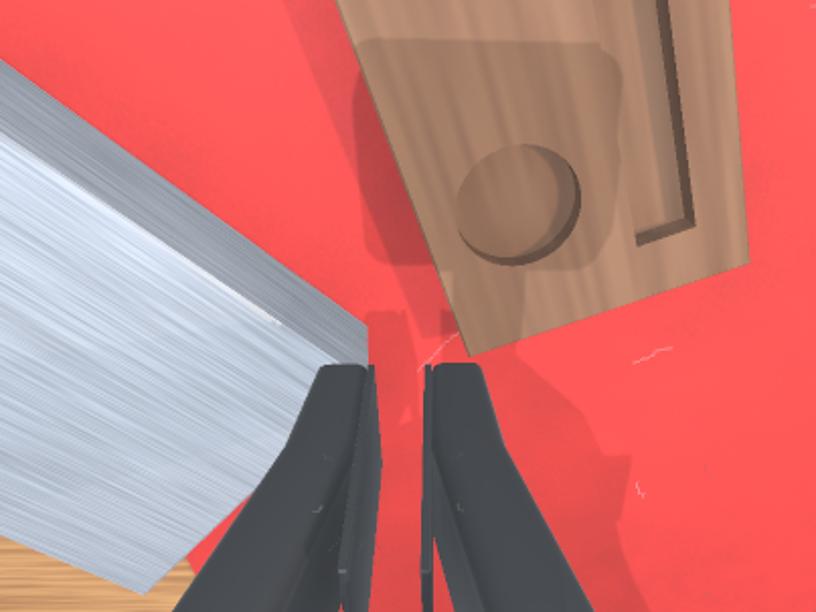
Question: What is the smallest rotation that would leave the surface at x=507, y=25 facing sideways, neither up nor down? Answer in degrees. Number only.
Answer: 90

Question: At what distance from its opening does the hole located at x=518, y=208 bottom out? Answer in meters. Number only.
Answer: 0.004

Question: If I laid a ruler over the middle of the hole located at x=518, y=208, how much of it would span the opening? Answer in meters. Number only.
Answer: 0.025

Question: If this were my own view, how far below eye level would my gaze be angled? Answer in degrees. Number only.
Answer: 60

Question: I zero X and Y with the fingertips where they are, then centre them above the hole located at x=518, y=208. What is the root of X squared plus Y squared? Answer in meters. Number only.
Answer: 0.034

